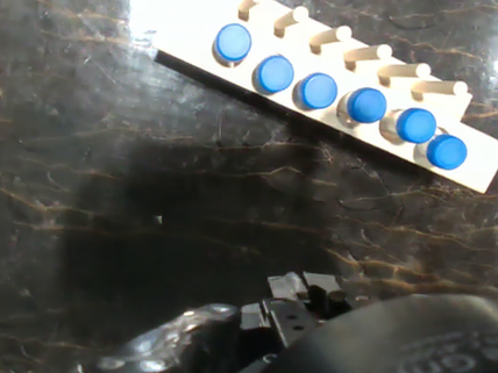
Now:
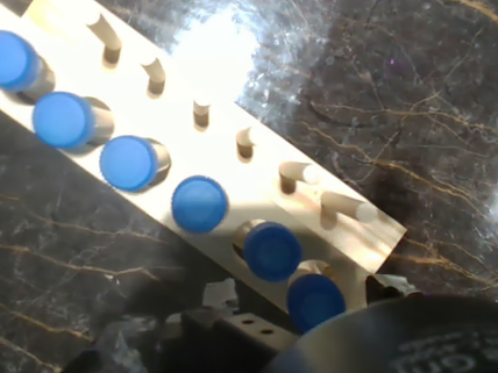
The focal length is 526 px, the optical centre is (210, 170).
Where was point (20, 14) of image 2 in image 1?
hidden
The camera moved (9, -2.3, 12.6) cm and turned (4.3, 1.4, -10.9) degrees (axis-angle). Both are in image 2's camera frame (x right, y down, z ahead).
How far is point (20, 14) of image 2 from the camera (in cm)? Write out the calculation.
In image 1: hidden, so can't triangulate
Depth ≈ 29.4 cm
